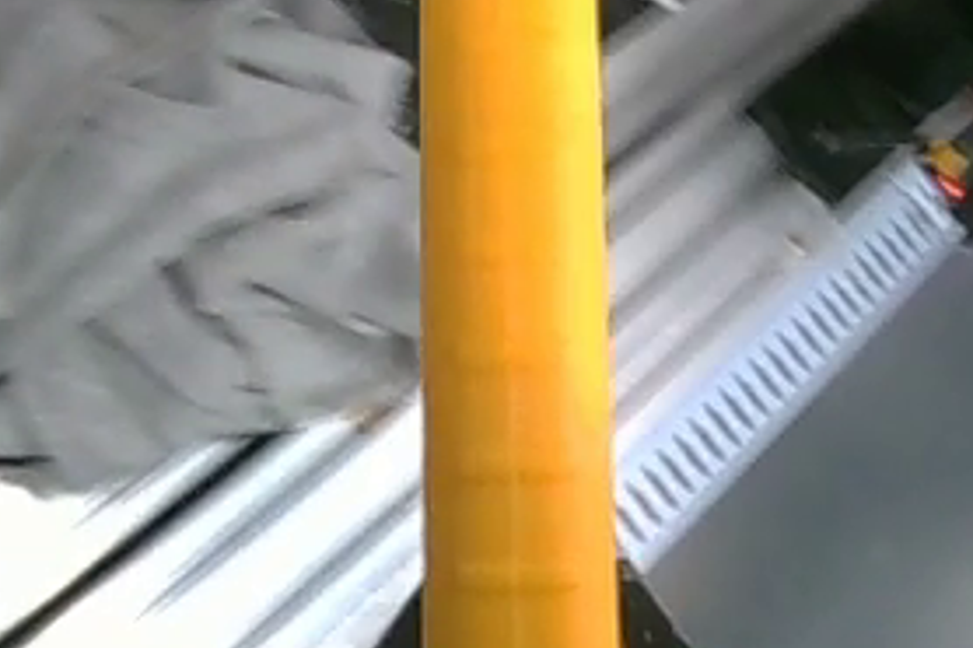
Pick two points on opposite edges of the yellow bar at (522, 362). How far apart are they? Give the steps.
Actual size: about 1.1 cm
Edges: (426, 362), (608, 362)
Size in pixels = 608 - 426 = 182 px
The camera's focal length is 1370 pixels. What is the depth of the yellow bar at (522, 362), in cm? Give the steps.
Depth = focal length * actual size / size in pixels = 1370 * 1.1 / 182 = 8.3 cm
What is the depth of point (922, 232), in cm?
66.8
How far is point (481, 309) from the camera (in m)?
0.08
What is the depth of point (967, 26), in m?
0.61
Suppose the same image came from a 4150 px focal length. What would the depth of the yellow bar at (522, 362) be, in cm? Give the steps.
Depth = focal length * actual size / size in pixels = 4150 * 1.1 / 182 = 25.1 cm
